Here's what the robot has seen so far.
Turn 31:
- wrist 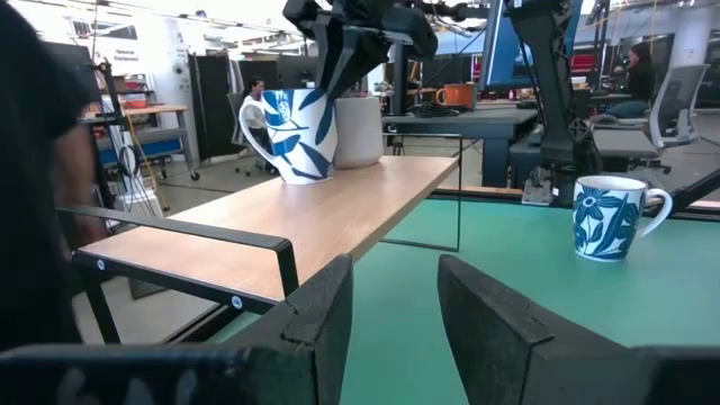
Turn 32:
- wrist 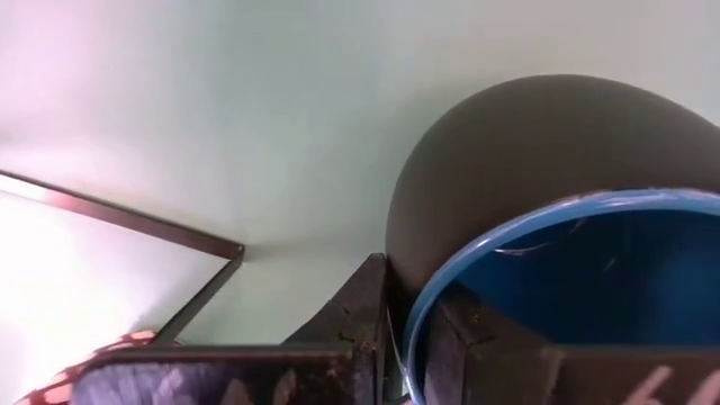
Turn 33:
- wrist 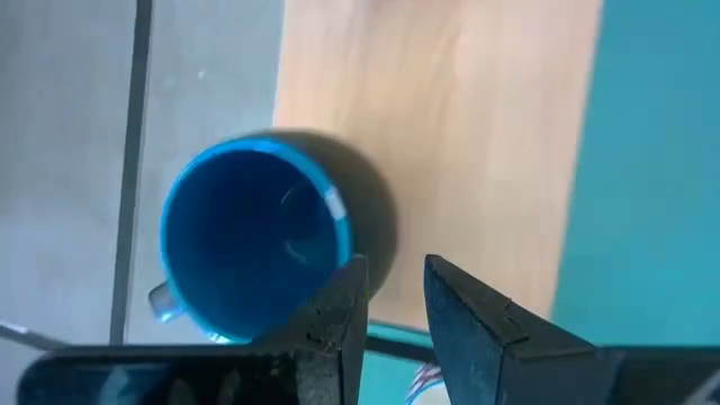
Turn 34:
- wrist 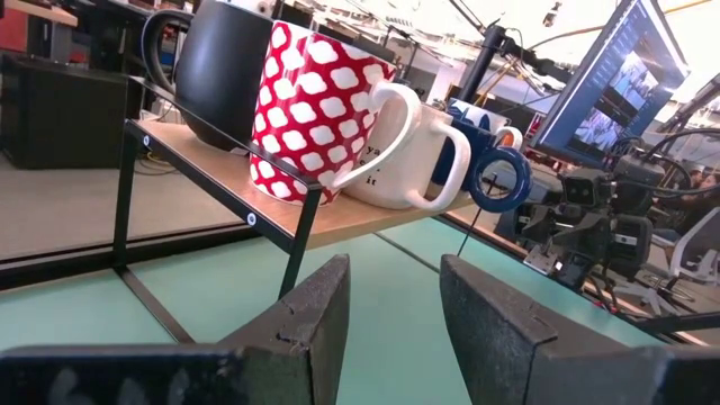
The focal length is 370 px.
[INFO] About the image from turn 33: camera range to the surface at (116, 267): 118 cm.
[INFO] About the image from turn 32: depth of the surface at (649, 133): 7 cm.
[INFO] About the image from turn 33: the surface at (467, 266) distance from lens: 22 cm.
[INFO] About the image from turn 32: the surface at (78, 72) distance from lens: 18 cm.
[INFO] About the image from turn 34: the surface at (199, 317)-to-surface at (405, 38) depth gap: 371 cm.
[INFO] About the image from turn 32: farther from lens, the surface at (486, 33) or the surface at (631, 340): The surface at (486, 33).
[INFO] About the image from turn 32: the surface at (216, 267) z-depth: 20 cm.
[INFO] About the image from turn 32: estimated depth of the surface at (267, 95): 17 cm.
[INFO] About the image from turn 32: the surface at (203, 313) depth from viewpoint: 22 cm.
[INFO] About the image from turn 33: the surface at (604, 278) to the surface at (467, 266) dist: 8 cm.
